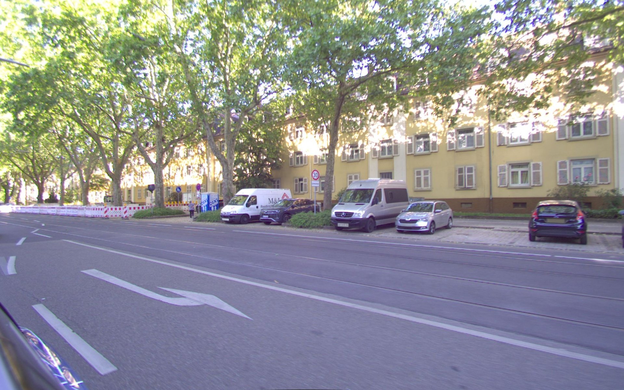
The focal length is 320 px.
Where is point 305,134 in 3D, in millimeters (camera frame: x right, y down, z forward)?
(-251, -6285, 35233)

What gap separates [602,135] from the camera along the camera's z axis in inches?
792

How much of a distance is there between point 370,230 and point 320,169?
62.4 feet

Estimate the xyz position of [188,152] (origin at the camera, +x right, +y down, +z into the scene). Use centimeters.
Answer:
(-1802, -607, 4940)

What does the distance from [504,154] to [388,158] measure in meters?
9.07

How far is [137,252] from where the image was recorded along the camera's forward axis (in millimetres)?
10173

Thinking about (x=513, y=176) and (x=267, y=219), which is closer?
(x=267, y=219)

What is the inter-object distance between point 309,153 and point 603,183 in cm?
2365

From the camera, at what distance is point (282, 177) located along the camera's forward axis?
37328 mm

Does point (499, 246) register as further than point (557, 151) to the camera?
No

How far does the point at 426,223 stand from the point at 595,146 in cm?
1482

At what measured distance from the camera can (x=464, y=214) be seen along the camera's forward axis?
2496 centimetres

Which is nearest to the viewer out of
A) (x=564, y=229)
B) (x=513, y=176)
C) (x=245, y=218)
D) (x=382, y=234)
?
(x=564, y=229)

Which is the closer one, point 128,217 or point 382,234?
point 382,234

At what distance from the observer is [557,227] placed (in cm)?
1108

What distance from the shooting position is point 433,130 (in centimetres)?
2670

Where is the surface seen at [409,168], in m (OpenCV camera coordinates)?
(8.79, -2.16, 28.01)

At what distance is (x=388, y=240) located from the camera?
46.0 feet

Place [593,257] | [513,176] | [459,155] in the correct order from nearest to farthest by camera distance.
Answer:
[593,257]
[513,176]
[459,155]

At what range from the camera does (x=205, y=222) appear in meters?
23.7

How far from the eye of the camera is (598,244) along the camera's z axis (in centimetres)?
1141

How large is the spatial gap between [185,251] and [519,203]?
22.7m

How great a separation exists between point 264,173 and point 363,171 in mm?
13352
